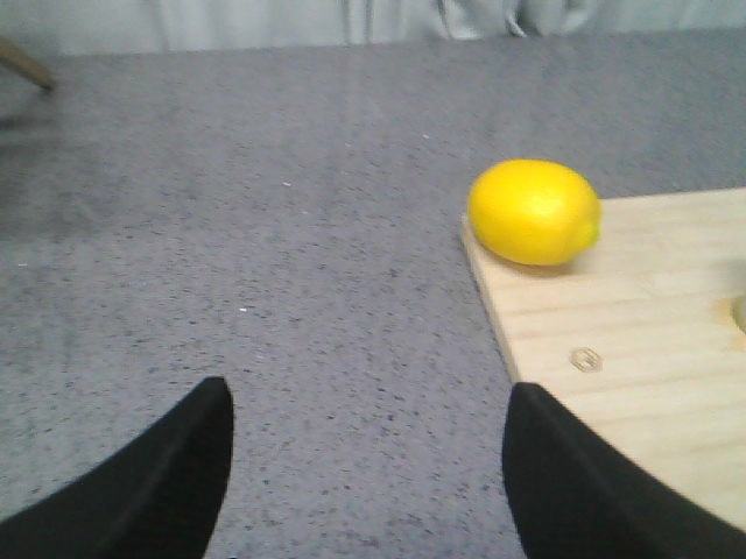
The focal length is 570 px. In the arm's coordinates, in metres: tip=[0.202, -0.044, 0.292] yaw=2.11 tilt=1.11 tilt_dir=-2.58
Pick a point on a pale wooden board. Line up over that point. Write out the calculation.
Pale wooden board: at (630, 351)
Going straight down, the gripper lands: below the picture
Gap right in the picture ≈ 0.149 m
Gap up in the picture ≈ 0.134 m
Picture right, in the arm's axes = (cos(yaw), sin(yaw)) = (cos(2.11), sin(2.11)) = (-0.513, 0.858)
Picture up, in the arm's axes = (-sin(yaw), cos(yaw)) = (-0.858, -0.513)
Move = gap right · picture right + gap up · picture up = 0.149 · (-0.513, 0.858) + 0.134 · (-0.858, -0.513) = (-0.191, 0.059) m
Target = tip + move = (0.202, -0.044) + (-0.191, 0.059) = (0.011, 0.015) m
Length of the move = √((-0.191)² + 0.059²) = 0.200 m
Lined up already (within 0.02 m)? 0.200 ≥ 0.02, so no
